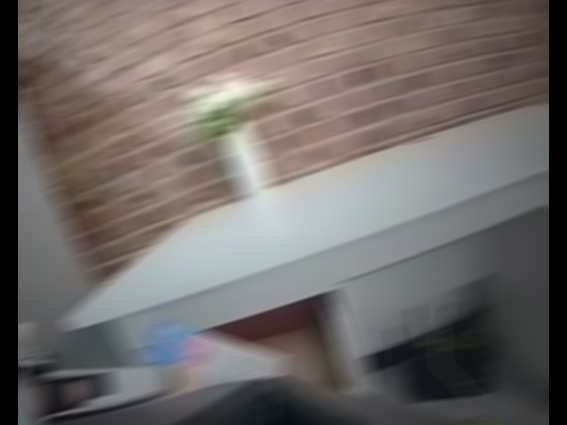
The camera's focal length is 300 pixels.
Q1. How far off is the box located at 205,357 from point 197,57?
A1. About 808 millimetres

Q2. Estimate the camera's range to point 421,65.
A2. About 833 millimetres

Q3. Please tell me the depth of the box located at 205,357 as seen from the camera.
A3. About 256 millimetres

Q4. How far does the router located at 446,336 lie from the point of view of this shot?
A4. About 931 millimetres

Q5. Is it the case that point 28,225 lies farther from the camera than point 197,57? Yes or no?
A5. No

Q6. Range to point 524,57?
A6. About 839 millimetres

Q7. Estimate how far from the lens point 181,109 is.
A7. About 822 millimetres

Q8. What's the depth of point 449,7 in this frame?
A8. About 800 millimetres

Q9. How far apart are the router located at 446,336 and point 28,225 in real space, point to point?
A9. About 1316 millimetres

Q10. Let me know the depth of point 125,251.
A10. About 888 millimetres

